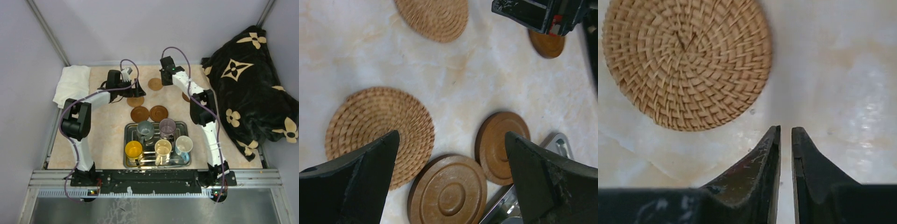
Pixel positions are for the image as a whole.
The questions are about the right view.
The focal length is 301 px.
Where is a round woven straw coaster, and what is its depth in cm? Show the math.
Position in the image: (687, 43)
Edges: (619, 86), (758, 0)
Size in the image = √((758 - 619)² + (86 - 0)²) = 163 px
Actual size ≈ 9.8 cm
Depth = focal length · actual size / size in the image = 301 · 9.8 / 163 = 18.1 cm
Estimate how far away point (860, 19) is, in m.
0.172
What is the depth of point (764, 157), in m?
0.095
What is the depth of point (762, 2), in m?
0.171
